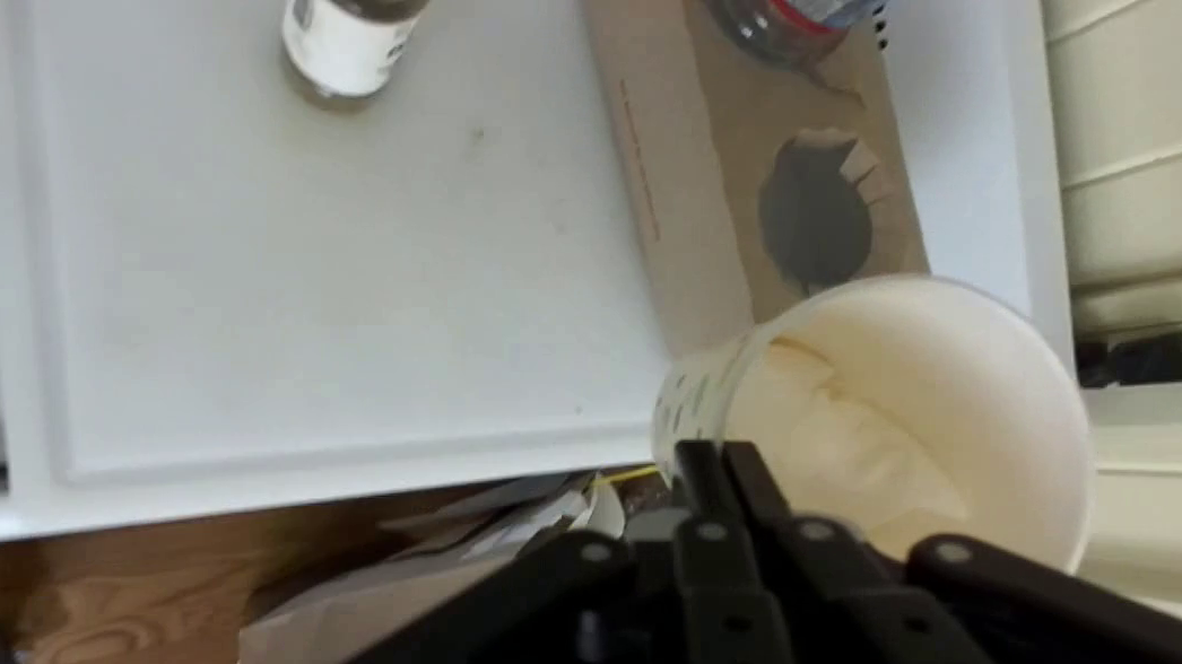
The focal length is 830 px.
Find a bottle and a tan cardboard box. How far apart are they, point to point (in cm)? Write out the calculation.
Bottle: at (342, 35), depth ≈ 28.7 cm
Tan cardboard box: at (759, 142), depth ≈ 34.7 cm
Gap in the image plane ≈ 16.0 cm
Depth gap = 34.7 - 28.7 = 6.0 cm
Straight-line distance = √(gap in the image plane² + depth gap²) = √(16.0² + 6.0²) = 17.1 cm
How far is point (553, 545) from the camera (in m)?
0.12
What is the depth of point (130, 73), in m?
0.33
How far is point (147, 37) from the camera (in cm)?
33.0
